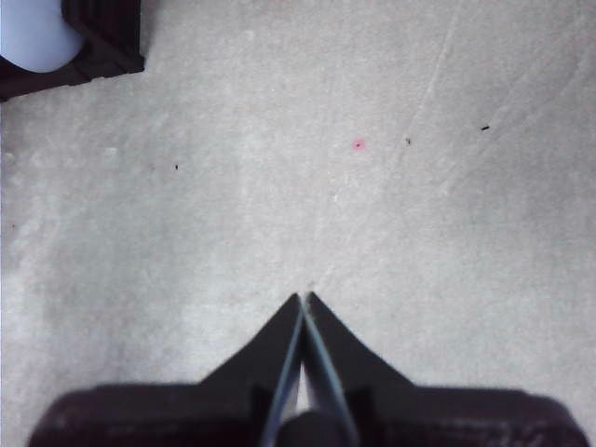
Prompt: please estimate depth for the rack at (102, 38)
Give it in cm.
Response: 34.7 centimetres

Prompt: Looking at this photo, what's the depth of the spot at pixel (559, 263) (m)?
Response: 0.275 metres

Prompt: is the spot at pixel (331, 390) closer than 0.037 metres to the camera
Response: no

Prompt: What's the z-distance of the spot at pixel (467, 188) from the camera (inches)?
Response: 11.7 inches

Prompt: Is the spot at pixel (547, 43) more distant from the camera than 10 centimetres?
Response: yes

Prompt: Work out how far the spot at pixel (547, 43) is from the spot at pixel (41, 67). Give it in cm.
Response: 38.2 centimetres

